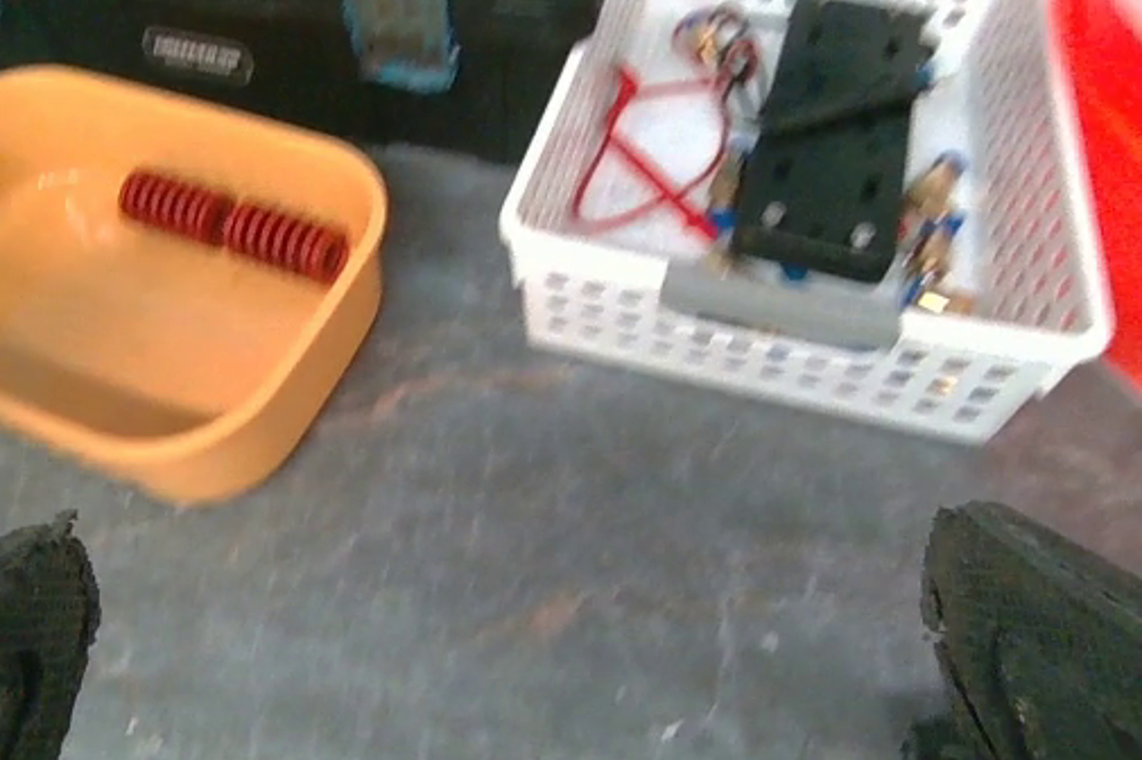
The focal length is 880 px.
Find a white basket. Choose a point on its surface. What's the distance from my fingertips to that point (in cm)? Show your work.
Where the fingertips would meet: pixel (483, 561), depth ≈ 9.6 cm
White basket: pixel (957, 376), depth ≈ 31.1 cm
Forward = object depth - fingertip depth = 31.1 - 9.6 = 21.5 cm
Right of the fingertips ≈ 17.1 cm
Down from the fingertips ≈ 0.9 cm
Straight-line distance = √(forward² + right² + down²) = √(21.5² + 17.1² + 0.9²) = 27.5 cm
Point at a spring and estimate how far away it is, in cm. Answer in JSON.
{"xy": [157, 200], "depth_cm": 43.0}
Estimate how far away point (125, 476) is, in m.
0.352
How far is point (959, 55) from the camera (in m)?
0.484
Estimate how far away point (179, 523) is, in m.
0.344
